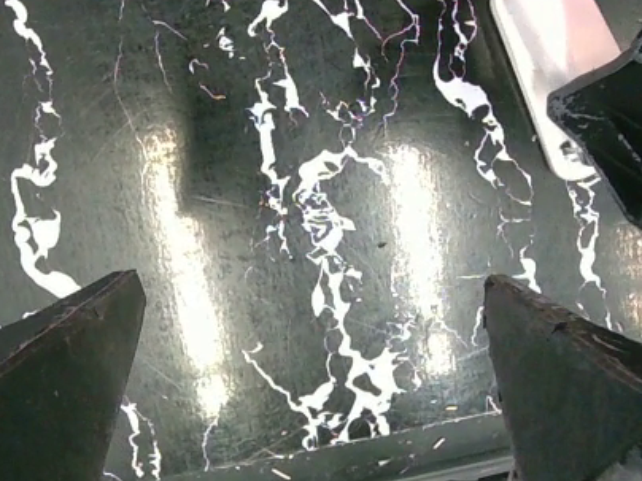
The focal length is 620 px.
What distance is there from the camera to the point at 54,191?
29.4 centimetres

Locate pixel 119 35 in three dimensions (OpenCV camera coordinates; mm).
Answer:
(-93, -95, 281)

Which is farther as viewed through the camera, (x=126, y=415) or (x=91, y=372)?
(x=126, y=415)

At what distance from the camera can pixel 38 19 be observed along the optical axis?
10.86 inches

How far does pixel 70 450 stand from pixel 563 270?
11.19 inches

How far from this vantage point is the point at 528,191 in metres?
0.322

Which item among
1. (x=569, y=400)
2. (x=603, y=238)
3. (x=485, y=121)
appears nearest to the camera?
(x=569, y=400)

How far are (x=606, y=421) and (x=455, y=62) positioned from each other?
0.796 ft

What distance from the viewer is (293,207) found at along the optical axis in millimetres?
309

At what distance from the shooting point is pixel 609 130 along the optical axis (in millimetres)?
235

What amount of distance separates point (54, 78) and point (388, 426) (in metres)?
0.246

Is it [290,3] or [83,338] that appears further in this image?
[290,3]

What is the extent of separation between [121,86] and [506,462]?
0.977ft

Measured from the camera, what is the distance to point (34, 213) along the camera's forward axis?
0.295 meters

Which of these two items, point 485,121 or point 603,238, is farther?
point 603,238

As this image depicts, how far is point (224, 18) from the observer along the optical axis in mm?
285

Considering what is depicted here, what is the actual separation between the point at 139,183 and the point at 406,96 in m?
0.137

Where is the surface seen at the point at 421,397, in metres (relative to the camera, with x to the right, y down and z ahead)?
(0.055, 0.085, 0.341)

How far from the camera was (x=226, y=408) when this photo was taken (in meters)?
0.329

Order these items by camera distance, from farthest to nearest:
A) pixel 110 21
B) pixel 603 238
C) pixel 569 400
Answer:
pixel 603 238, pixel 110 21, pixel 569 400

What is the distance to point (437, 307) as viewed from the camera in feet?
1.083

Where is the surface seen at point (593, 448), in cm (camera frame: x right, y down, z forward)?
(4.1, 3.1, 9.3)

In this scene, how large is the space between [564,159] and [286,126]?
14.0cm
